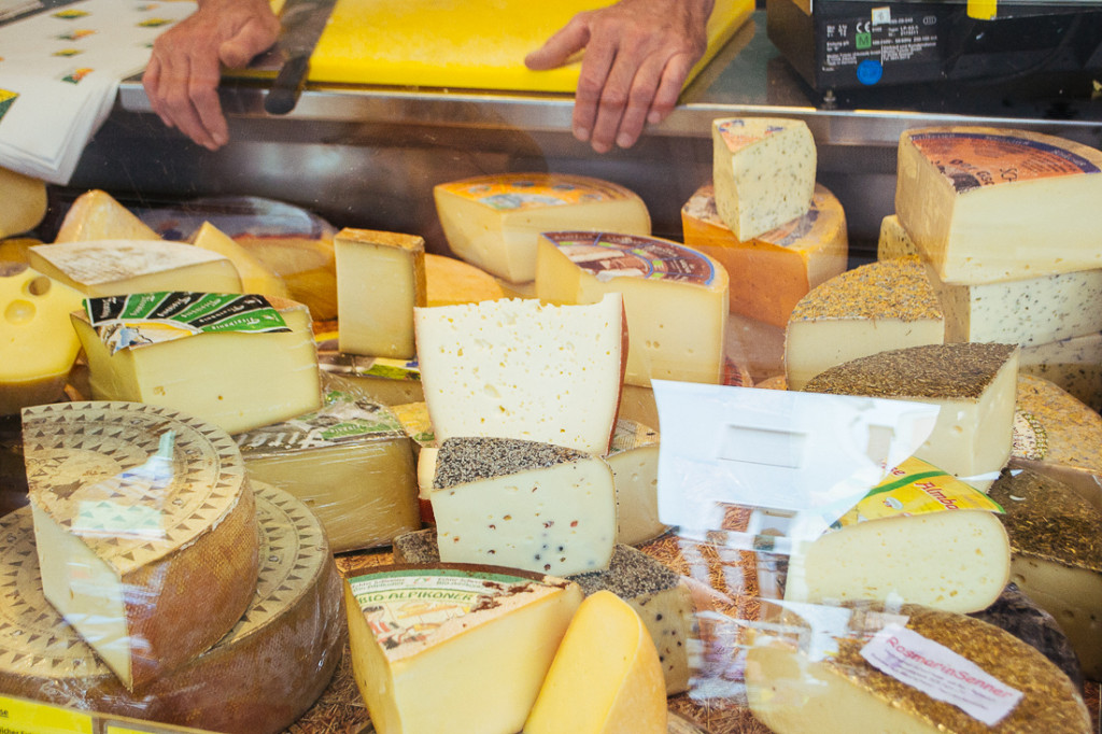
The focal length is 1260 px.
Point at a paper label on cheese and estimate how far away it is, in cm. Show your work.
Location: (179, 315)
Edge pixels: (88, 318), (278, 313)
Span in pixels = sqrt((278 - 88)^2 + (318 - 313)^2) = 190 px
True span: about 16.0 cm
Distance from the camera = focal length * true span / span in pixels = 1260 * 16.0 / 190 = 106.1 cm
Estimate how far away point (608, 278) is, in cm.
104.4
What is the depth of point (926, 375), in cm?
93.2
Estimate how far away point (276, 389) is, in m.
1.102
